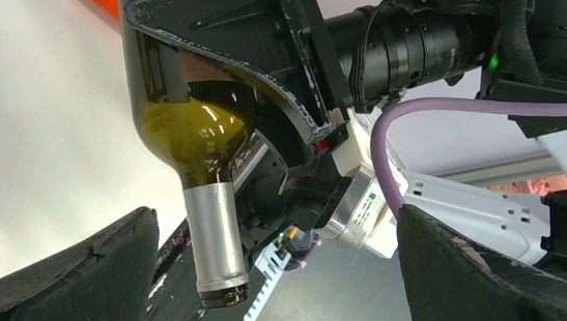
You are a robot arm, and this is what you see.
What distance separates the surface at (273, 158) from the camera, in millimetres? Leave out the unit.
587

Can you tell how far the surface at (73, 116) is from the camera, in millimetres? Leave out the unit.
426

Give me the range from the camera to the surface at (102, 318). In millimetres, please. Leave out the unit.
101

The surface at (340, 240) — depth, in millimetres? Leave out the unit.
250

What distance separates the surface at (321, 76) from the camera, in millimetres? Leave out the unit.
242

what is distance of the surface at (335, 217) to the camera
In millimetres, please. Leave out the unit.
245

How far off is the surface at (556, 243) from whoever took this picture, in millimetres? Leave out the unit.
412

